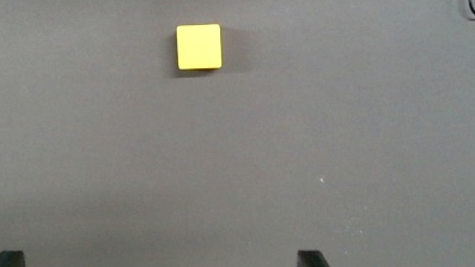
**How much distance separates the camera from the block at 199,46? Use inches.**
Roughly 21.0 in from the viewpoint.

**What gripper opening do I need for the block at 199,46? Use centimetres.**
Best guess: 5.4 cm.

